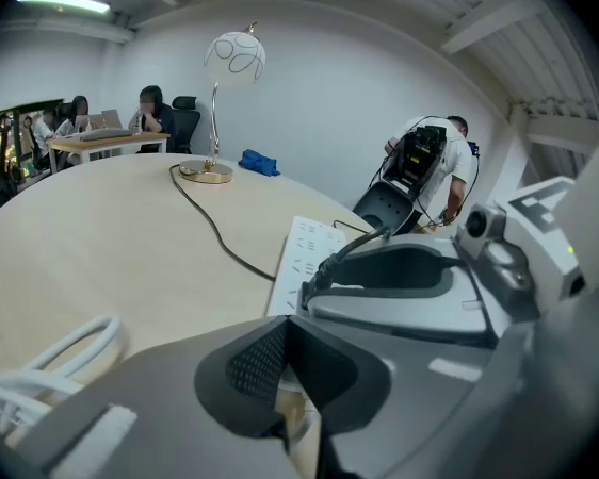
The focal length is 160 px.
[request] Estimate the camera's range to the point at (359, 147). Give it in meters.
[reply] 1.409m.
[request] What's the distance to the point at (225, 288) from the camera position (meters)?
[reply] 0.141m.
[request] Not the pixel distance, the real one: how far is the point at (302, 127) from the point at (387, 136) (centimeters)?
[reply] 84.4cm.
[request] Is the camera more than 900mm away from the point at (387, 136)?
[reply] Yep.
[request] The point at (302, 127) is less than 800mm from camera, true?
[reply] Nope.
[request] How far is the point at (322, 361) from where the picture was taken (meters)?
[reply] 0.067m.
